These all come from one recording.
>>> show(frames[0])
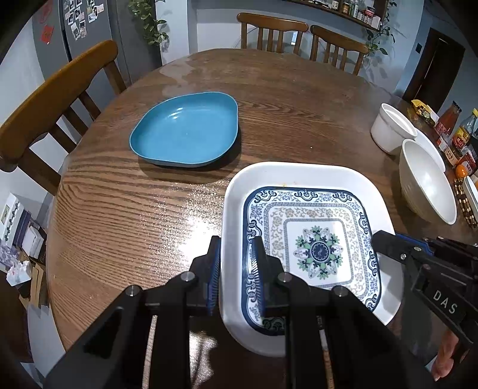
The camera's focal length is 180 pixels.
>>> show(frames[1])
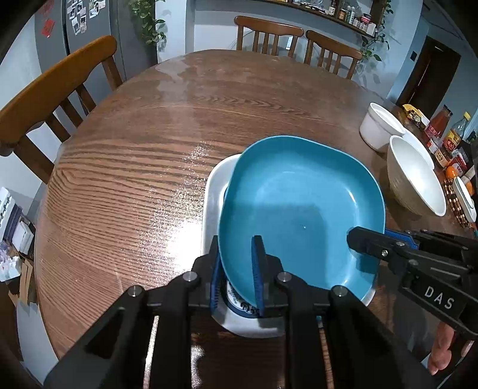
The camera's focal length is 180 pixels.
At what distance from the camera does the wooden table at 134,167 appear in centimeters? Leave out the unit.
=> 18.0
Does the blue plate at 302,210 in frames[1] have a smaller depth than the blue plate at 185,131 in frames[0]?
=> Yes
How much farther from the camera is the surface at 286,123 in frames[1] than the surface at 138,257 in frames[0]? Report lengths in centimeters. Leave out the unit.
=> 11.2
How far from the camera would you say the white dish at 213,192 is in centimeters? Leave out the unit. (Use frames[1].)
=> 14.4
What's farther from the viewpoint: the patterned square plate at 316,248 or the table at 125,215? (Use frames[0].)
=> table
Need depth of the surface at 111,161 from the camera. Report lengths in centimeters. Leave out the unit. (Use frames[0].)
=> 19.5
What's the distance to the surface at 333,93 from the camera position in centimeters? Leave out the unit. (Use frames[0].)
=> 33.6
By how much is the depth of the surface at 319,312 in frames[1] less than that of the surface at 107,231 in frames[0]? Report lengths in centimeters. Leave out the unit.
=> 8.7
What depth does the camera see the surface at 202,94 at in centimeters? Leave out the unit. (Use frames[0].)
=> 22.7
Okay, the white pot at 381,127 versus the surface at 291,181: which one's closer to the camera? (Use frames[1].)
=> surface at 291,181
